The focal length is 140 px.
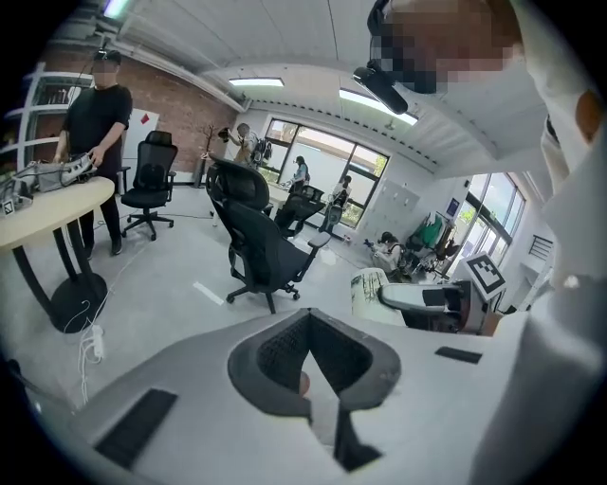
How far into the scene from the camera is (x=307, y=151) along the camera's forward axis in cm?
351.3

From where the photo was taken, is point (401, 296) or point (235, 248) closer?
point (401, 296)

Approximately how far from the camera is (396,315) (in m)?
0.133

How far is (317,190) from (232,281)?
1260 mm

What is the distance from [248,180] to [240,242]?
49.1 cm

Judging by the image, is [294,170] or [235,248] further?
[294,170]

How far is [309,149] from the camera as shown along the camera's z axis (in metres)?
3.487

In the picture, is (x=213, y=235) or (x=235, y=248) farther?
(x=213, y=235)

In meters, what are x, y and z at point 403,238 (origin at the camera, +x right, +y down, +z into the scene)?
(2.553, -0.055, 3.314)

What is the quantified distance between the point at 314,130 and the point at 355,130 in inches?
43.61

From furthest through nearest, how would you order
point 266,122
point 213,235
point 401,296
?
point 266,122
point 213,235
point 401,296

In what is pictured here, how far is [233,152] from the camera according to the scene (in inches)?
137.09

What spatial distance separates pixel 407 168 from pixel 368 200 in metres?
1.298

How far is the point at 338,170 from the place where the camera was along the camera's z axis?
3525 mm

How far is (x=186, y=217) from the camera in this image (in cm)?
176.9

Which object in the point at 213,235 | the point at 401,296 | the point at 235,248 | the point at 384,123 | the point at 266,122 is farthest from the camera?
the point at 266,122

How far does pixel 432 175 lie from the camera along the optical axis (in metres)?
2.703

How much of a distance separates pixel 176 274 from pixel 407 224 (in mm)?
4368

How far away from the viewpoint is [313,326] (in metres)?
0.094

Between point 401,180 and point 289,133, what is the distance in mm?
3197

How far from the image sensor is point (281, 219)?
5.623ft

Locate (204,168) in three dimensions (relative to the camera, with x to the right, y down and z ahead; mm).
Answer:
(-2655, -1902, 3067)

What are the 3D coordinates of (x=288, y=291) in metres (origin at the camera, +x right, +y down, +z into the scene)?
(-0.126, 0.385, 1.038)
